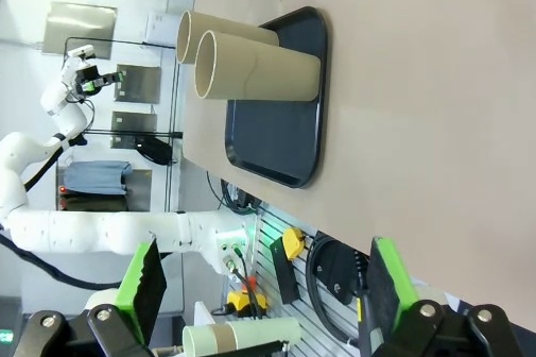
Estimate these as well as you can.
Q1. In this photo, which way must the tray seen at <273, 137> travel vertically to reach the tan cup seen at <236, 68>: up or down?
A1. up

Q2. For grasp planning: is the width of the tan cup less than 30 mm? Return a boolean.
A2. false

